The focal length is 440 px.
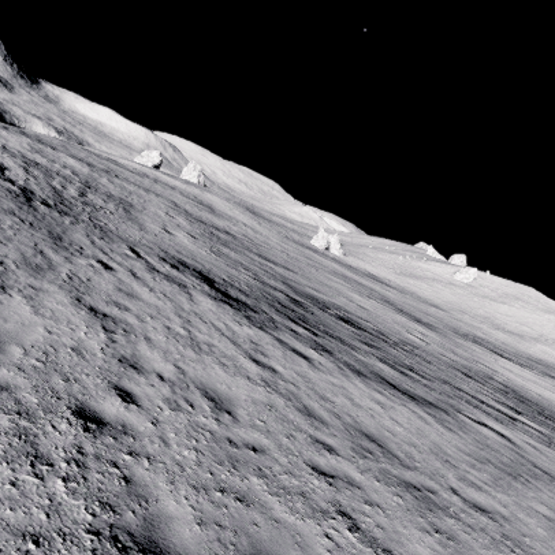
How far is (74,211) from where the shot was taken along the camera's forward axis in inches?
723

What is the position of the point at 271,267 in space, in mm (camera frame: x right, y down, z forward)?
(-575, -579, 31506)

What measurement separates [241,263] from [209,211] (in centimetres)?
2602

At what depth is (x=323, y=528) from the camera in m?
5.88

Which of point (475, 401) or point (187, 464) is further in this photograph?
point (475, 401)

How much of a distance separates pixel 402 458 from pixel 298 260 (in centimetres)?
3565

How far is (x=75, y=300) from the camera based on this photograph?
940cm

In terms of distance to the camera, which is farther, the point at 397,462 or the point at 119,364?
the point at 397,462

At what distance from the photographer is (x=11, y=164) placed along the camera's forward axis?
21.4 metres

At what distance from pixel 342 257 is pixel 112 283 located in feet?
207

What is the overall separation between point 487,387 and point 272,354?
1713 centimetres

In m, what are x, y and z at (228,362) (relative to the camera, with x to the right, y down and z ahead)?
(-1.18, 2.06, 10.21)

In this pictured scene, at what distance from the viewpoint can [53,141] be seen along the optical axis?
44.3 meters

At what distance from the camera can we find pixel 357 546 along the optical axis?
587cm

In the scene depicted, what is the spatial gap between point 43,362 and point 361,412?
26.2ft

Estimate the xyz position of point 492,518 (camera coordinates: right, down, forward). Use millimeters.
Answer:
(4346, 4934, 8909)

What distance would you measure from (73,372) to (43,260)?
5473mm

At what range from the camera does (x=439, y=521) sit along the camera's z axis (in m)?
7.72

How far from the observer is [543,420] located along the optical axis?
2293 centimetres

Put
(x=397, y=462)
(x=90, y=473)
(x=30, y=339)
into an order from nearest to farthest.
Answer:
(x=90, y=473)
(x=30, y=339)
(x=397, y=462)

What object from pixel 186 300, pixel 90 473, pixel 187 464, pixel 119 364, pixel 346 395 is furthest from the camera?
pixel 186 300

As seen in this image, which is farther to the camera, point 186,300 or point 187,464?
point 186,300

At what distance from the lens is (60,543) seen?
3634mm
